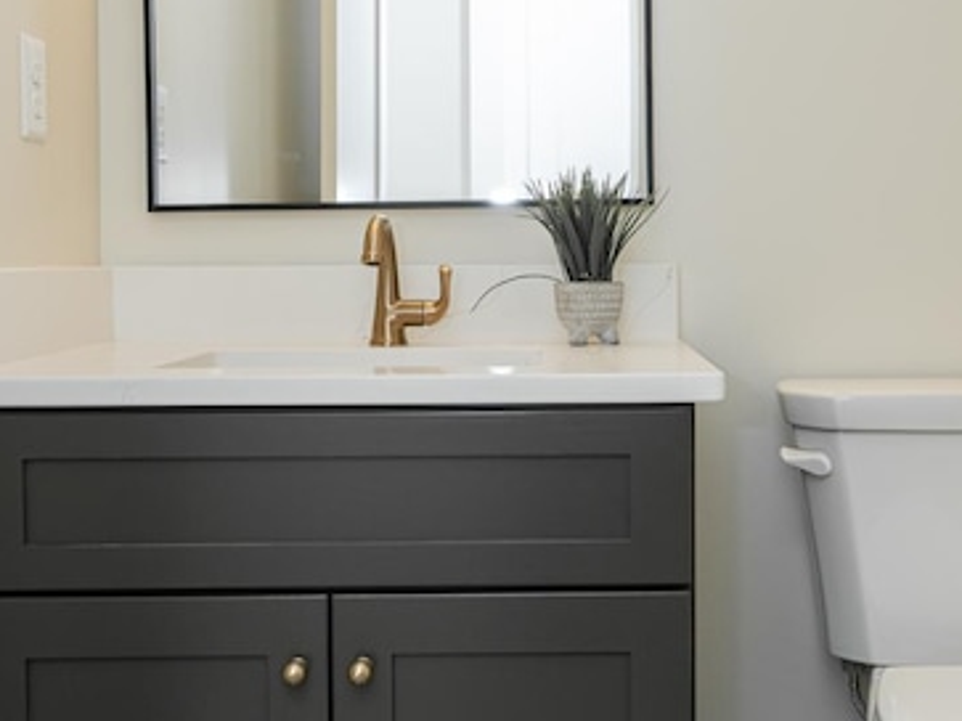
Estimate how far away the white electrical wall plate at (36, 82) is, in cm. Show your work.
Opposite edges: (32, 34), (33, 142)
Actual size ≈ 12.6 cm
Size in the image = √((33 − 32)² + (142 − 34)²) = 108 px
Focal length ≈ 1380 px
Depth = focal length × actual size ÷ size in the image = 1380 × 12.6 ÷ 108 = 161.0 cm
